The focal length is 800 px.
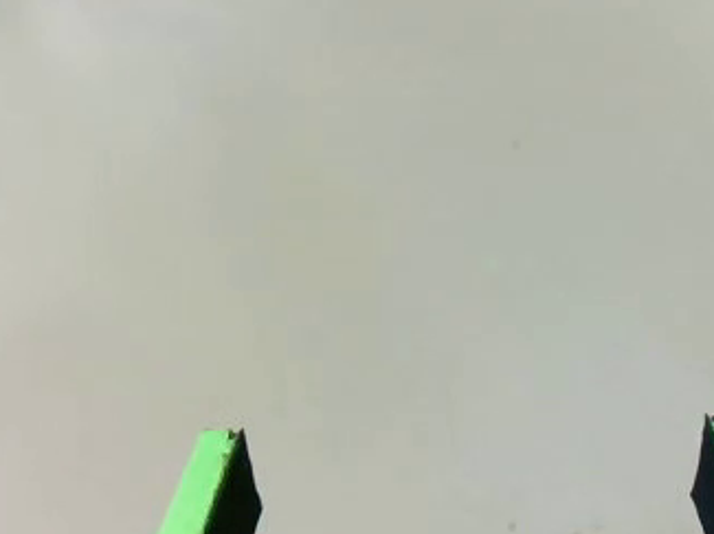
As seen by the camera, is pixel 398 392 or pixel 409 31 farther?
pixel 409 31

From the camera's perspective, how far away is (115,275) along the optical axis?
1.464 ft

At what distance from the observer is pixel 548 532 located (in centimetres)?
30.7

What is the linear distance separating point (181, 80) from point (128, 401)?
214 millimetres

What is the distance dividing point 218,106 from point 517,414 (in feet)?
0.87

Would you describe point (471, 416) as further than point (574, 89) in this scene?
No

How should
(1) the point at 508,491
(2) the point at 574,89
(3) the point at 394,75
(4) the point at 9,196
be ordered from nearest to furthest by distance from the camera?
1. (1) the point at 508,491
2. (2) the point at 574,89
3. (3) the point at 394,75
4. (4) the point at 9,196

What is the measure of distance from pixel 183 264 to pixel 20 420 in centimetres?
13.2

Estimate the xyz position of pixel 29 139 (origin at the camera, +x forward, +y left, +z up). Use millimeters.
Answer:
(532, 234, 88)

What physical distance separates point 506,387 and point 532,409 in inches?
0.62

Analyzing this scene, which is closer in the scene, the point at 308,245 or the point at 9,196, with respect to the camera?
the point at 308,245

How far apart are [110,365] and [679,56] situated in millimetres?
346

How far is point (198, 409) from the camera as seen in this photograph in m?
0.39

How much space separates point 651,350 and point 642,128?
11.7 centimetres

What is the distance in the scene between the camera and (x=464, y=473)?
1.084 ft

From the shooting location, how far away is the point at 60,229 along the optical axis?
0.48 m

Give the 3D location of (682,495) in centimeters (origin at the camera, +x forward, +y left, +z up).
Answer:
(29.4, -12.9, -9.3)

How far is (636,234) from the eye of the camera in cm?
35.1

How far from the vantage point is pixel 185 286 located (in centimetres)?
42.5

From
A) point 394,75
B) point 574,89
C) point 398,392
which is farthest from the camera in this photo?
point 394,75

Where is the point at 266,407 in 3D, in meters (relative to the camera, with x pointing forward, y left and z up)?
(0.376, 0.043, -0.067)

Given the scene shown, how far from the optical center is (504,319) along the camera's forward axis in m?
0.36

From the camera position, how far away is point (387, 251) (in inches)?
15.45
